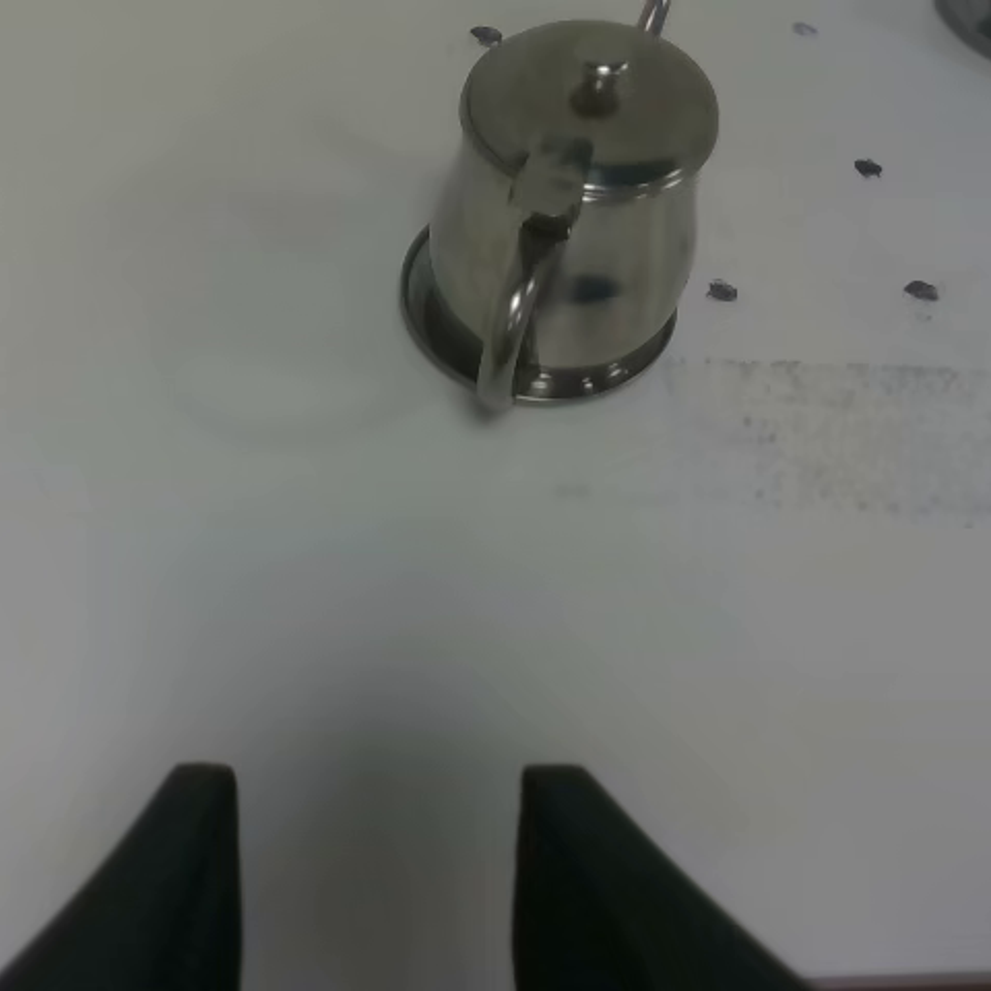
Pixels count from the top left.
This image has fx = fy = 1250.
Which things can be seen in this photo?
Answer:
A lidded metal pot on a round metal base, part of another dark round object, and two dark gripper fingers on a white surface.
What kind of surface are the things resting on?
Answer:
They are on a smooth white surface with some dark marks and a scuffed patch.
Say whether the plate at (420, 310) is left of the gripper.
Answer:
no
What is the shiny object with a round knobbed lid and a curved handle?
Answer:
A metal teapot
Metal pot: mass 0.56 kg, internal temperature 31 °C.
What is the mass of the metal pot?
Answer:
The metal pot has a mass of 0.56 kg.
